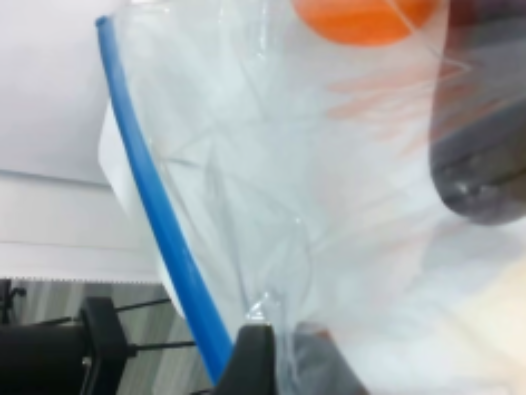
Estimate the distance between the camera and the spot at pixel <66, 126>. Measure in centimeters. 92.0 centimeters
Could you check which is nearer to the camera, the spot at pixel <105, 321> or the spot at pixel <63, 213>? the spot at pixel <105, 321>
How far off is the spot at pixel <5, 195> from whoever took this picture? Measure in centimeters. 137.8 centimeters
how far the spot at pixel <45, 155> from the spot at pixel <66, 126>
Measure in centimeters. 7.9 centimeters
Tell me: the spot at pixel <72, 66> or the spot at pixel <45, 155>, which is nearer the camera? the spot at pixel <72, 66>
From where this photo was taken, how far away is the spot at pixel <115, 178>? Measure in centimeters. 80.8 centimeters
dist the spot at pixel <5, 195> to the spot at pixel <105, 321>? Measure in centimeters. 90.8 centimeters
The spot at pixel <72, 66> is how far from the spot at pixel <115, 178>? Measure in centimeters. 17.0 centimeters
